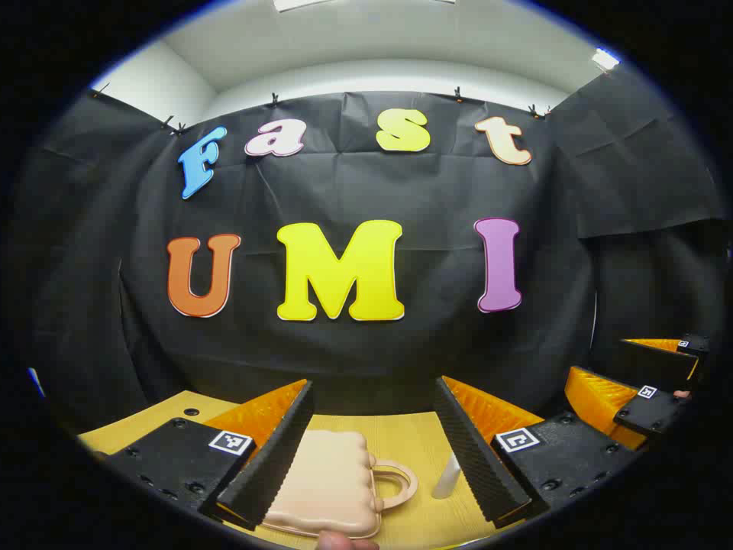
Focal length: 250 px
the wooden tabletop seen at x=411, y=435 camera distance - 46 centimeters
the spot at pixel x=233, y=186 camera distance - 63 centimeters
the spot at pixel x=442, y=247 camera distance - 61 centimeters
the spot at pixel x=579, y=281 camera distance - 57 centimeters
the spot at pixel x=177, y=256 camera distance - 62 centimeters
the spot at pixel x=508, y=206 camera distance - 62 centimeters
